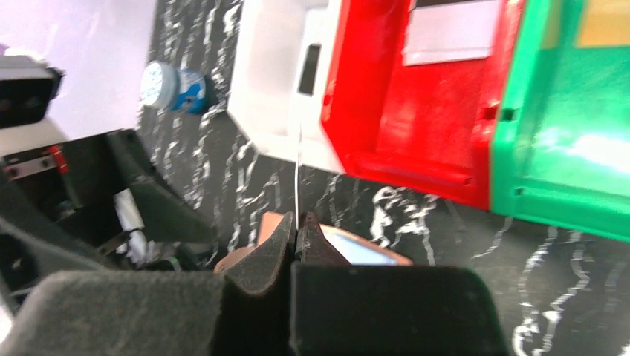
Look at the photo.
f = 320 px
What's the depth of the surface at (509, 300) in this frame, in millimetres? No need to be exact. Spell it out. two hundred thirty-one millimetres
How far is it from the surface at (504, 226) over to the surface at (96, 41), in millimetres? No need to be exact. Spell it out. six hundred ninety-five millimetres
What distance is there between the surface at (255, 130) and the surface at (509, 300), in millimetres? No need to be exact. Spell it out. two hundred sixty-eight millimetres
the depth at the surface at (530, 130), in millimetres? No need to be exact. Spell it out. one hundred ninety-nine millimetres
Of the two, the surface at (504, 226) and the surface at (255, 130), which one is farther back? the surface at (255, 130)
